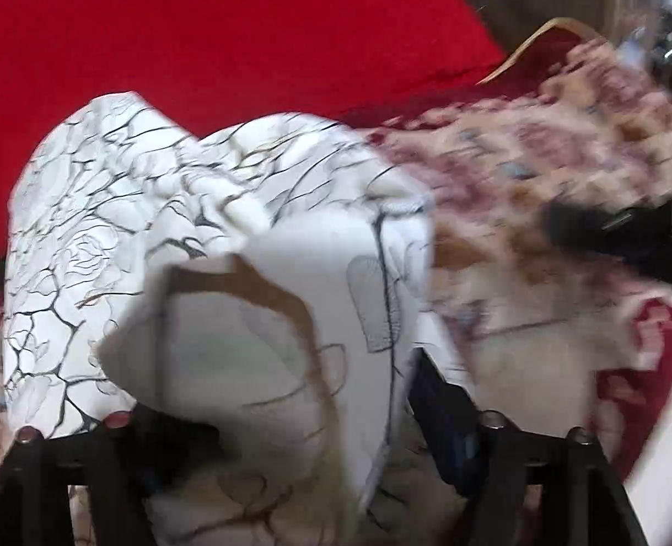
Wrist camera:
Give me the depth of pixel x=113, y=17. Reply in plain English.
Depth: 22.6 cm.
Give me the depth of pixel x=302, y=25. Reply in plain English.
Depth: 29.4 cm.
Give me the depth of pixel x=313, y=23. Reply in plain English.
Depth: 29.6 cm.
Give me the depth of pixel x=447, y=1. Reply in plain English.
Depth: 32.2 cm.
Give me the depth of pixel x=103, y=17. Reply in plain English.
Depth: 22.2 cm.
Give me the depth of pixel x=295, y=81. Reply in plain English.
Depth: 31.5 cm.
Find the depth of pixel x=373, y=26. Reply in plain English.
31.2 cm or so.
how far away is pixel x=313, y=23 from pixel x=103, y=17
Reply in plain English.
Roughly 23.9 cm.
